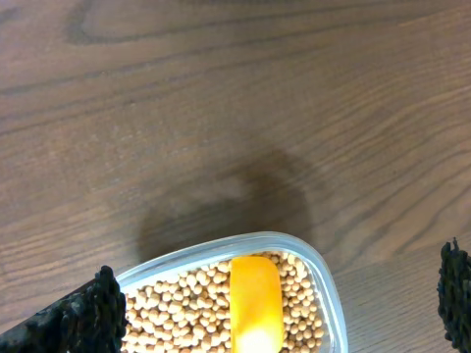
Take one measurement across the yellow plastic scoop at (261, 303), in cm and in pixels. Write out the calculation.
True size ≈ 3.2 cm
Edge pixels: (230, 305), (282, 303)
Size in the image = sqrt((282 - 230)^2 + (305 - 303)^2) = 52 px
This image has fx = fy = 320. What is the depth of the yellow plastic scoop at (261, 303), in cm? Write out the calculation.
Depth = focal length * true size / size in the image = 320 * 3.2 / 52 = 19.7 cm
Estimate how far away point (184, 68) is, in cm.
26.6
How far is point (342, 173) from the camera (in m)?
0.28
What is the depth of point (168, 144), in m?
0.27
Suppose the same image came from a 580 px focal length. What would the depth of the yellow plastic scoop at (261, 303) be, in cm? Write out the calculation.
Depth = focal length * true size / size in the image = 580 * 3.2 / 52 = 35.7 cm
